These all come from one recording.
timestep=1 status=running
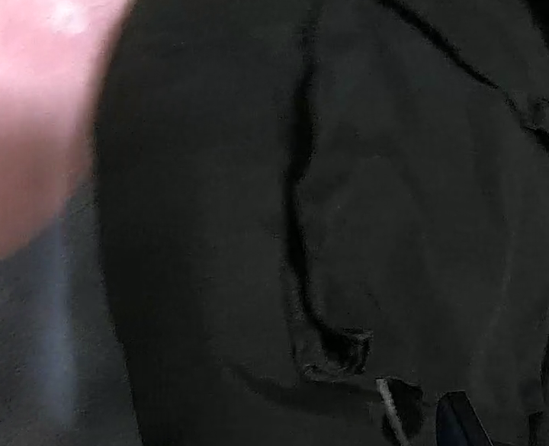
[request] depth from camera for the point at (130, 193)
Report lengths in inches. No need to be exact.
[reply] 4 inches.
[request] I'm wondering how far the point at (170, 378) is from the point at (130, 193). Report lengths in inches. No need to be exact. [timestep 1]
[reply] 2 inches.
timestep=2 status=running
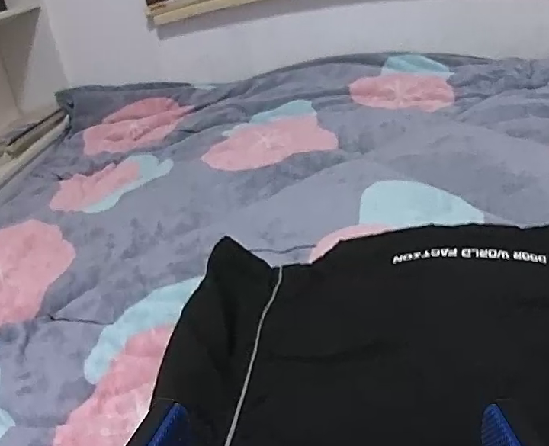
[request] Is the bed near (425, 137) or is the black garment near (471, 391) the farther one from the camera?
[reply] The bed.
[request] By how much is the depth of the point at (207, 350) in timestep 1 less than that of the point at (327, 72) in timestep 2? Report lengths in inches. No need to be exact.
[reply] 38 inches.
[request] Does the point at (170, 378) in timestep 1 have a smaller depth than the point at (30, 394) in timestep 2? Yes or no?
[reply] Yes.
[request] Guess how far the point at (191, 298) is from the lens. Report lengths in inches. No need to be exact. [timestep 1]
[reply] 4 inches.
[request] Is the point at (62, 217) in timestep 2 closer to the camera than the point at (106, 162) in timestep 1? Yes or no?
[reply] No.
